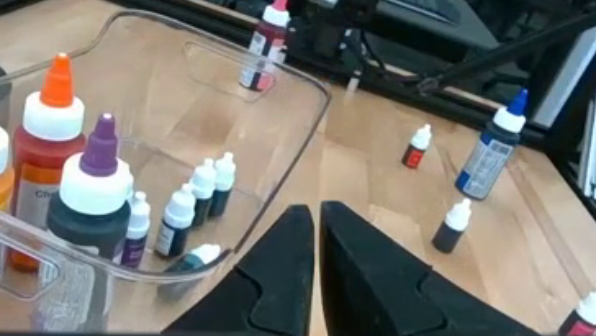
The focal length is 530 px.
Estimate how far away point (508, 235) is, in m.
0.513
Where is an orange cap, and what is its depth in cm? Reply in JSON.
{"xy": [56, 95], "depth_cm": 25.3}
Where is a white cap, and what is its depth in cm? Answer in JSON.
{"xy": [223, 166], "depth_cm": 36.0}
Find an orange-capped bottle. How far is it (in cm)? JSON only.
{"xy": [48, 136], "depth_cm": 25.6}
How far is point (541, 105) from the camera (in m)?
0.810
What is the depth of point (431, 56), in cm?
91.7
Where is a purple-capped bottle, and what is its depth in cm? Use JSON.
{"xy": [89, 210], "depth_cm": 22.0}
